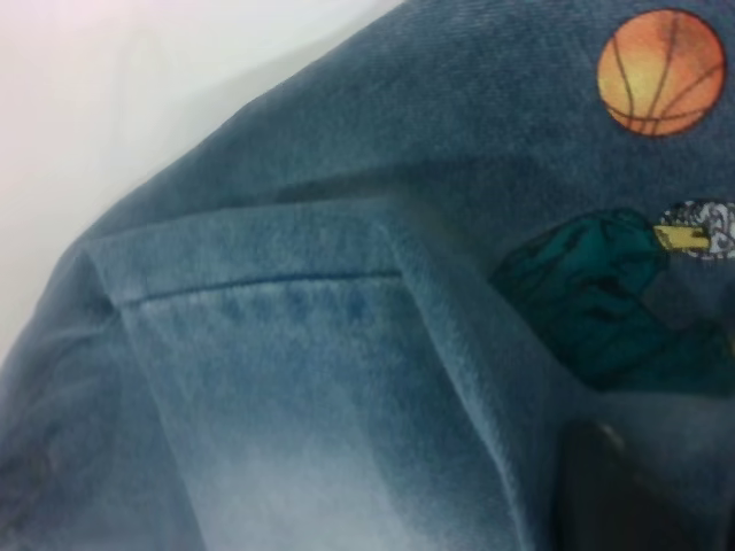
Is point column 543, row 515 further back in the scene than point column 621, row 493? Yep.
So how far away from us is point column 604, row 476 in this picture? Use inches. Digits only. 4.1
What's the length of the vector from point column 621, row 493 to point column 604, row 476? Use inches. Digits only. 0.2
